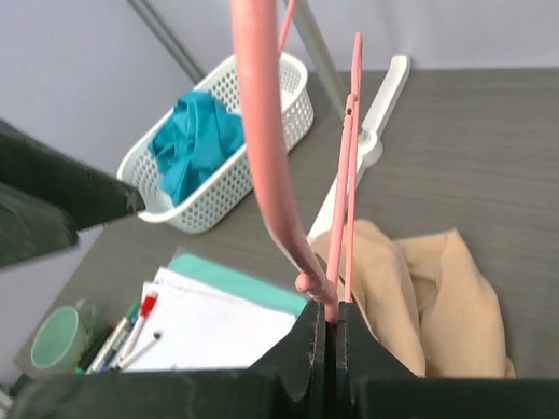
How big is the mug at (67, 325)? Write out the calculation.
Physical size ≈ 11.1 cm
Edges: (47, 368), (81, 298)
Size in pixels = √((81 - 47)² + (368 - 298)²) = 78 px
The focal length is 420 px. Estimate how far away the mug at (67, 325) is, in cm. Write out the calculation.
Distance from the camera = focal length × physical size / size in pixels = 420 × 11.1 / 78 = 59.8 cm
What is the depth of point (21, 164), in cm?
19.0
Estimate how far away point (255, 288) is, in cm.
60.0
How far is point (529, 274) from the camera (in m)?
0.46
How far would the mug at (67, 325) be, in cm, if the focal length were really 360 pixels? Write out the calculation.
Distance from the camera = focal length × physical size / size in pixels = 360 × 11.1 / 78 = 51.2 cm
